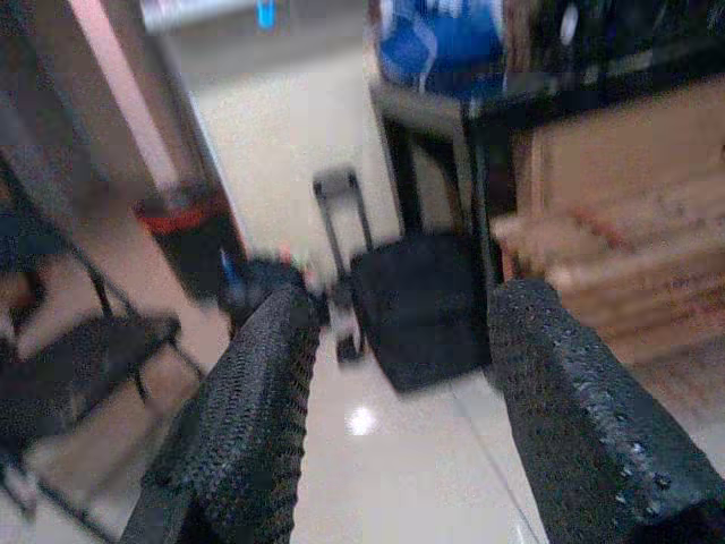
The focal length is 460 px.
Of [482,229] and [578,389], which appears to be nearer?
[578,389]

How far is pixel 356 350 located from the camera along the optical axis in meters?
1.294

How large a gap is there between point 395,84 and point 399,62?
0.074 m

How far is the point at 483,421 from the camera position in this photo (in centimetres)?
100.5

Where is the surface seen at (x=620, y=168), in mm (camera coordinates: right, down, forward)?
(507, -204, 910)

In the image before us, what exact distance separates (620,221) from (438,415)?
559 mm

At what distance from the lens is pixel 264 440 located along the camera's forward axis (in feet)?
0.204

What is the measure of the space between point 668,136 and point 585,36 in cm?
26.0

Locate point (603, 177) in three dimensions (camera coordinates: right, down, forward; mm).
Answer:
(472, -186, 909)

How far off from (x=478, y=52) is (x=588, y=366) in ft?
3.785

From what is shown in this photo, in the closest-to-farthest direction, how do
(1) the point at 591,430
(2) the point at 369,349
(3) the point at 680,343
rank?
(1) the point at 591,430 < (3) the point at 680,343 < (2) the point at 369,349

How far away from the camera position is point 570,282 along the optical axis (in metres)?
0.672

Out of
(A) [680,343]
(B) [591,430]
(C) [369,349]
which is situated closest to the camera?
(B) [591,430]

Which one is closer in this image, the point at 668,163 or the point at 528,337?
the point at 528,337

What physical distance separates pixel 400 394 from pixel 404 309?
22.7cm

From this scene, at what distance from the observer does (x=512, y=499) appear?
0.851m

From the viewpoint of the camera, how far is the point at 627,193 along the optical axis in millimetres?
862

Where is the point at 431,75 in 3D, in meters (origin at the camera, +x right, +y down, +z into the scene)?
(0.147, -0.443, 1.037)

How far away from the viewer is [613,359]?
0.068m

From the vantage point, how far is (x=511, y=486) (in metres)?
0.869

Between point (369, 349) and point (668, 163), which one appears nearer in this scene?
point (668, 163)

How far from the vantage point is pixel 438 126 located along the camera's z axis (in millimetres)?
908

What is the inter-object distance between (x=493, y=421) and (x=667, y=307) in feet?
1.358
